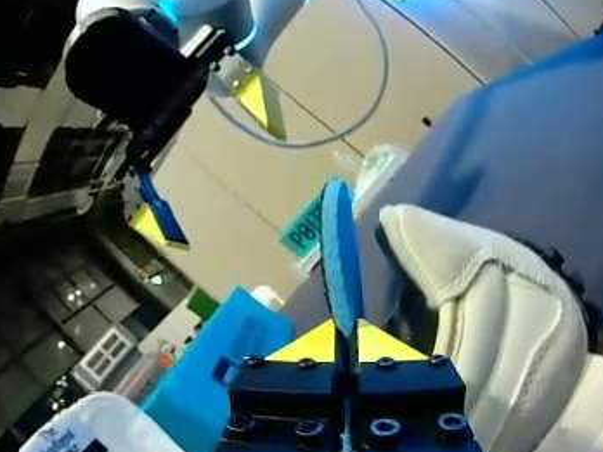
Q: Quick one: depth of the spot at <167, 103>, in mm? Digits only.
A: 255
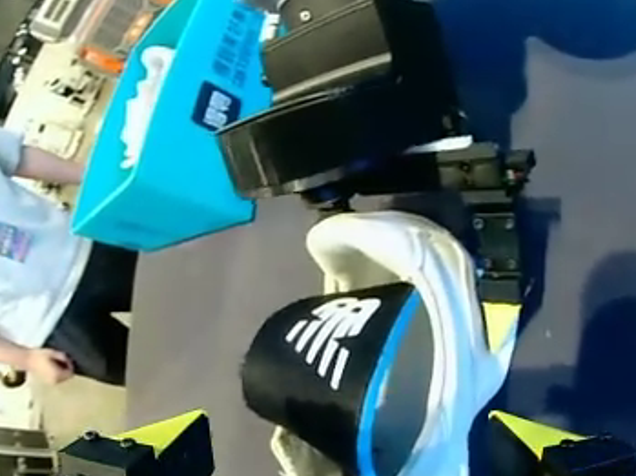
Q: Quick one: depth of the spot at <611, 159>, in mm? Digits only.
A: 184
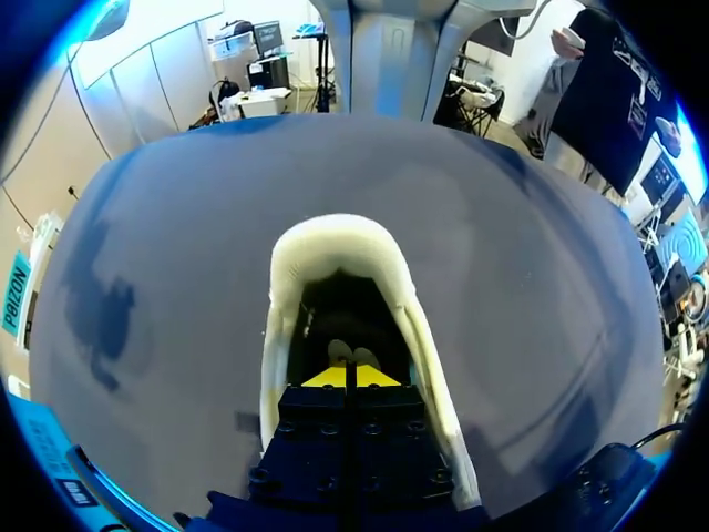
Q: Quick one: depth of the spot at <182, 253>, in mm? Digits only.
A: 202
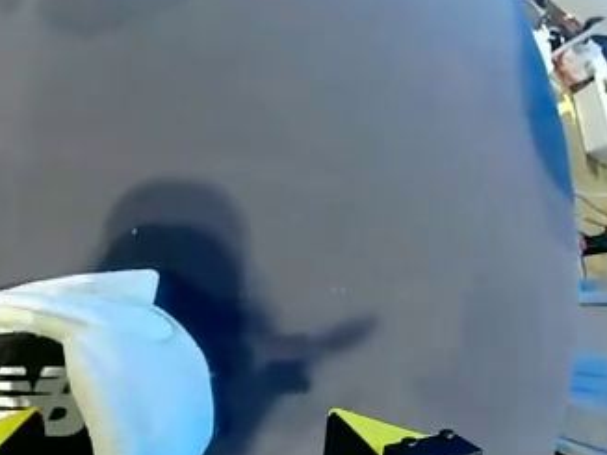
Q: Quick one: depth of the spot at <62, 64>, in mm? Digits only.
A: 174
